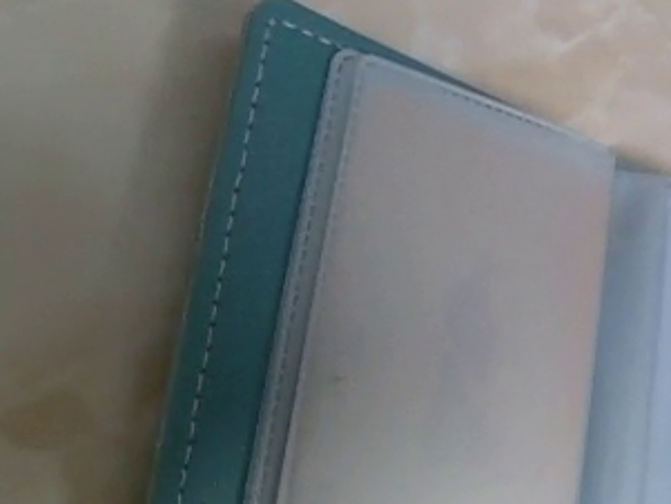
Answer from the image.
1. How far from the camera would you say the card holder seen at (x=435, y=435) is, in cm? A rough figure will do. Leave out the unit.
13
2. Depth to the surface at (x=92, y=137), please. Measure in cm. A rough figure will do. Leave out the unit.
12
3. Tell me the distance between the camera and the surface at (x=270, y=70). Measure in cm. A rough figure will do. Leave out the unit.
12
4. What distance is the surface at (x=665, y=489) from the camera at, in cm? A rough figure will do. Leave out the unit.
15
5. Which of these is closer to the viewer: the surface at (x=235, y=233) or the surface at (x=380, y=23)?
surface at (x=235, y=233)
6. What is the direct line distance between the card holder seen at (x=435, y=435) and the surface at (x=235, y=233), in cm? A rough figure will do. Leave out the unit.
4
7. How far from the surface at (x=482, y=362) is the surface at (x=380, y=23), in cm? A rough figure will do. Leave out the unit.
6
